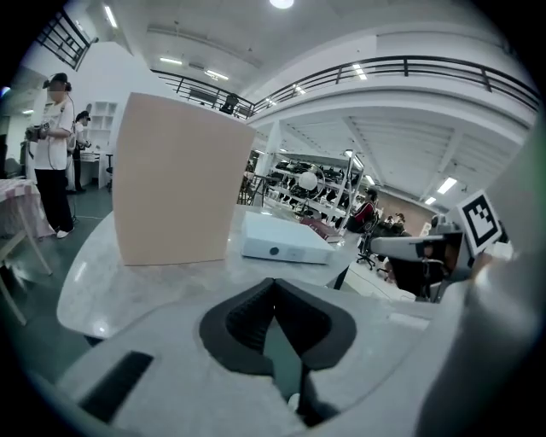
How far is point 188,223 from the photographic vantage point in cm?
22.5

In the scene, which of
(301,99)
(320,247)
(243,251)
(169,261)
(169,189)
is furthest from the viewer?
(301,99)

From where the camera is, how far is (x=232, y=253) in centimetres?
34.8

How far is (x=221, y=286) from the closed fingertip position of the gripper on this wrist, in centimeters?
19.3

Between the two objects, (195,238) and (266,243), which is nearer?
(195,238)

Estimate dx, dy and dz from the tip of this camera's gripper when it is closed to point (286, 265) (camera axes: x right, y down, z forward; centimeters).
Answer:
(3.2, 9.9, 26.2)

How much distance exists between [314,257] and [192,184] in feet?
1.300

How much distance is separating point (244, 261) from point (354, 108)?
2.397 meters

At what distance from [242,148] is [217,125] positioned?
0.211 feet

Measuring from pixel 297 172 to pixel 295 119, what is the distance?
4.301 ft

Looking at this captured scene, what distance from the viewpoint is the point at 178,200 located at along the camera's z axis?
0.199m

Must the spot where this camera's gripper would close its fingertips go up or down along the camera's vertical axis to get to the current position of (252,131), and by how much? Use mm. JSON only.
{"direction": "up", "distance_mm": 217}

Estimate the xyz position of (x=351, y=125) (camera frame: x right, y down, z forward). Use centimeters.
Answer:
(162.2, -182.6, 209.2)

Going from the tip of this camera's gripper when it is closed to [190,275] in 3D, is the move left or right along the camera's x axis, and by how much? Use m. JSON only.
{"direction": "left", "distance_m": 0.182}

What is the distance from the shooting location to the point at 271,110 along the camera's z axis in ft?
9.315

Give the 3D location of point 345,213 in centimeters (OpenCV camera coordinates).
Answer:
(129.6, -1.2, 211.1)

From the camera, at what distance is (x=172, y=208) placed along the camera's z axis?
0.649 ft

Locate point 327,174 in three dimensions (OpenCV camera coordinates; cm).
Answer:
(90.8, -67.2, 201.6)

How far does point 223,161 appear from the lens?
222 mm

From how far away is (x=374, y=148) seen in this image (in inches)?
105.19

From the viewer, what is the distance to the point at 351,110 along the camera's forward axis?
1.466 metres

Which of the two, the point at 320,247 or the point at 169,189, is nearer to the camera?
the point at 169,189

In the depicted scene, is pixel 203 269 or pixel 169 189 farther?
pixel 203 269

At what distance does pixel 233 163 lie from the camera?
0.769 ft

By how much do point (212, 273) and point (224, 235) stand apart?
0.303 feet

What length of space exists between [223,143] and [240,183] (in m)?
0.087

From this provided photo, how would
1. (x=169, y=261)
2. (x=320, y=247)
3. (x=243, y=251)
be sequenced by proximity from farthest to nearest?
1. (x=320, y=247)
2. (x=243, y=251)
3. (x=169, y=261)
